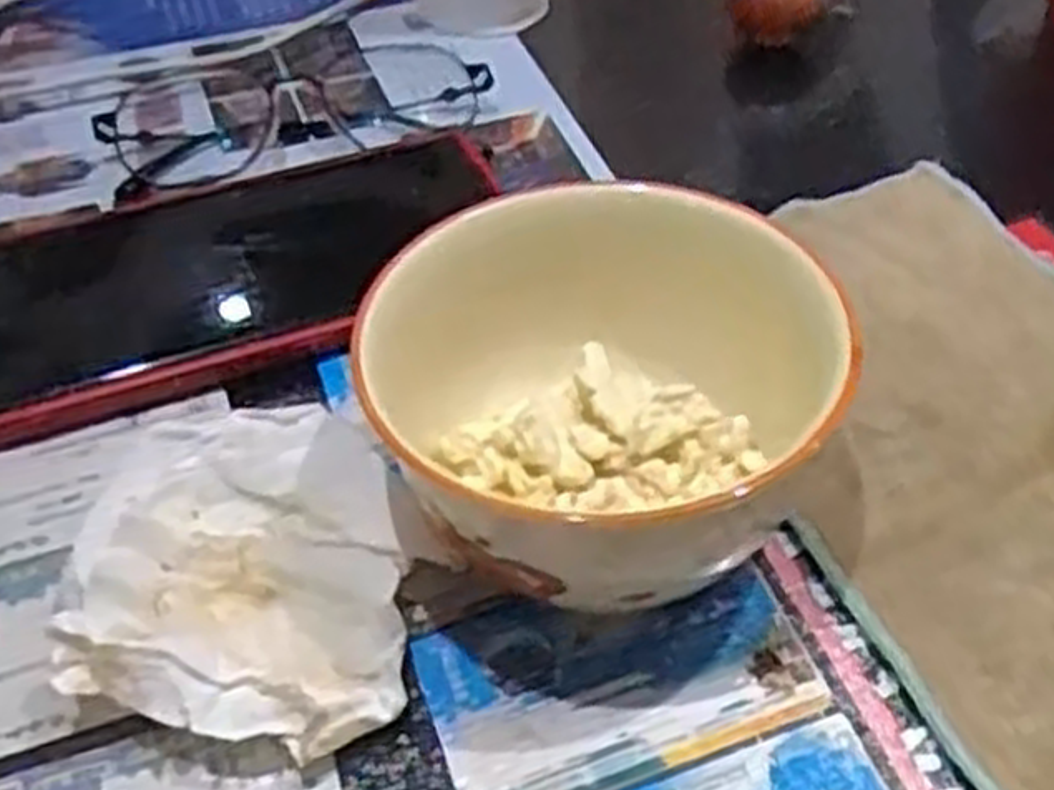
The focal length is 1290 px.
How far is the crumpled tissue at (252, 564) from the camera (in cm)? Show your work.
Endpoints: (304, 405), (302, 766)
Real size ≈ 8.7 cm
Size in pixels = √((304 - 302)² + (766 - 405)²) = 361 px
Depth = focal length · real size / size in pixels = 1290 · 8.7 / 361 = 31.1 cm
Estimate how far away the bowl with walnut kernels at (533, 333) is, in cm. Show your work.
Endpoints: (350, 363), (862, 363)
Real size ≈ 13.0 cm
Size in pixels = 862 - 350 = 512 px
Depth = focal length · real size / size in pixels = 1290 · 13.0 / 512 = 32.8 cm
